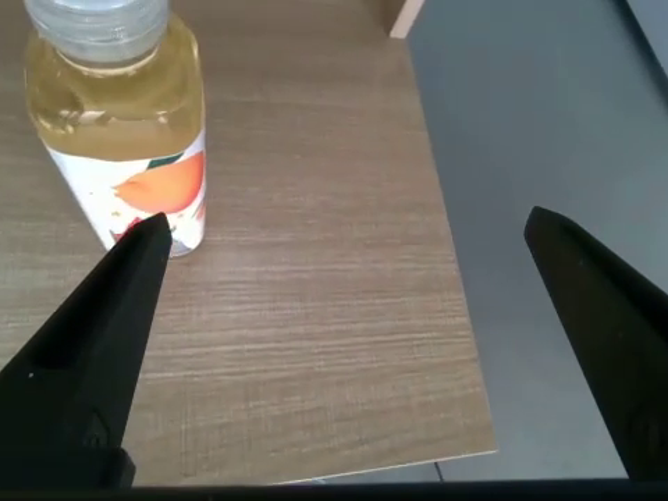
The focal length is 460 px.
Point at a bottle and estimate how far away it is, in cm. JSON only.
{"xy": [112, 61], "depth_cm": 14.1}
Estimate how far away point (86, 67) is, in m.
0.142
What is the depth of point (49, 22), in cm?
12.9
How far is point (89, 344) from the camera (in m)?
0.080
